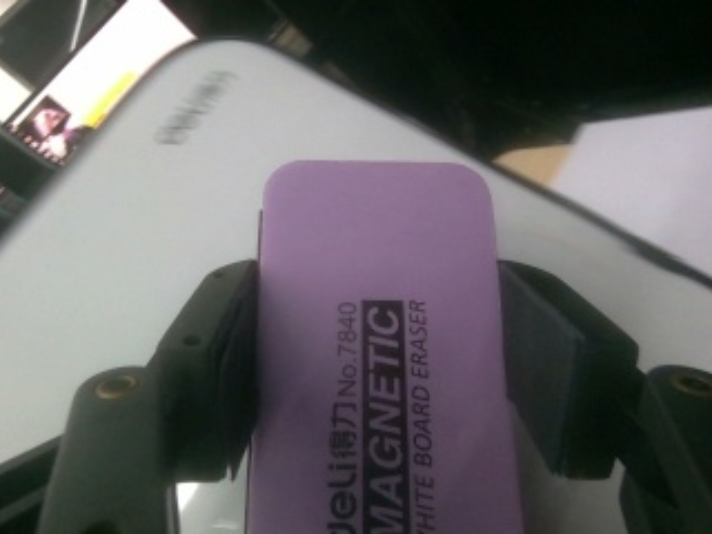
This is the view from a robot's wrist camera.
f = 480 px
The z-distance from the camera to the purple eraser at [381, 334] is 8.8 centimeters.
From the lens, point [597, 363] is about 6.8 centimeters away.
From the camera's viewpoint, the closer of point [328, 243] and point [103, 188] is point [328, 243].
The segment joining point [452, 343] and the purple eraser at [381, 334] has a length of 1.3 centimeters.
